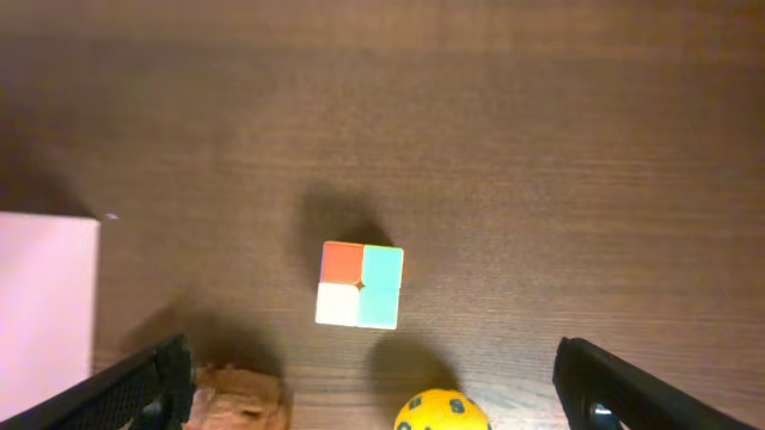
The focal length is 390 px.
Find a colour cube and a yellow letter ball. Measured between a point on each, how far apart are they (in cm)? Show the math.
Colour cube: pixel (360, 282), depth: about 24.0 cm
Yellow letter ball: pixel (439, 410), depth: about 23.8 cm
Difference in the image plane: about 9.3 cm
Depth difference = 24.0 - 23.8 = 0.2 cm
Straight-line distance = sqrt(difference in the image plane^2 + depth difference^2) = sqrt(9.3^2 + 0.2^2) = 9.3 cm
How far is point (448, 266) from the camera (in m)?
0.29
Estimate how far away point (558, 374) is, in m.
0.10
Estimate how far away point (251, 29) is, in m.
0.30
